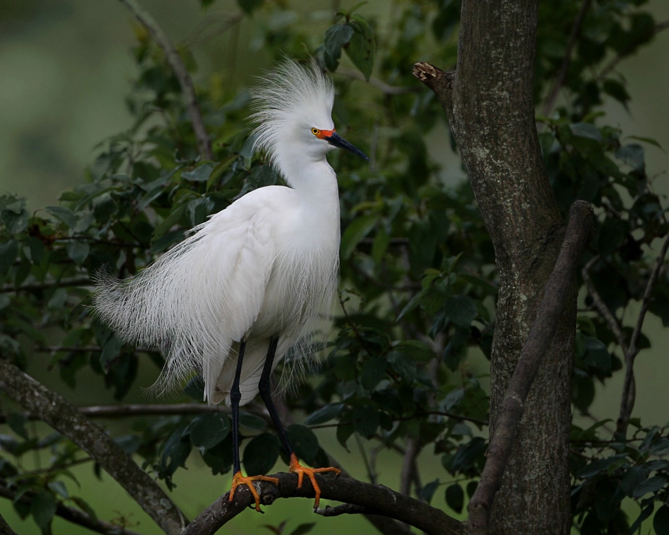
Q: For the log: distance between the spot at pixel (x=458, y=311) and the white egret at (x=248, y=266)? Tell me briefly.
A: Roughly 0.26 m.
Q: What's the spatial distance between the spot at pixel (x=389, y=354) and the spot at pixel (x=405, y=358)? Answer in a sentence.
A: I get 0.02 m.
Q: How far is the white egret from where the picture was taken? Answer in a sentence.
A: Its depth is about 1.27 m.
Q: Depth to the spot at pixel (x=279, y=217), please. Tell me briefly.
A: 1.28 m from the camera.
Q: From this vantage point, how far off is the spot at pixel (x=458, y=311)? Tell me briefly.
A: Somewhere near 1.26 m.
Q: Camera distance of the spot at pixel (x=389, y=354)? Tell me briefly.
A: Somewhere near 1.28 m.
